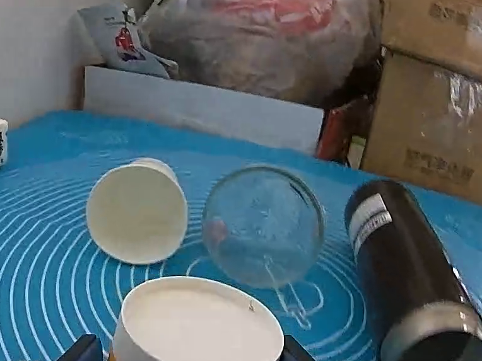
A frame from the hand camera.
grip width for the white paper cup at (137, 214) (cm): 7.0
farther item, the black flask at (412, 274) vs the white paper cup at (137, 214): white paper cup
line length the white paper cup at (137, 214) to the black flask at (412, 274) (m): 0.178
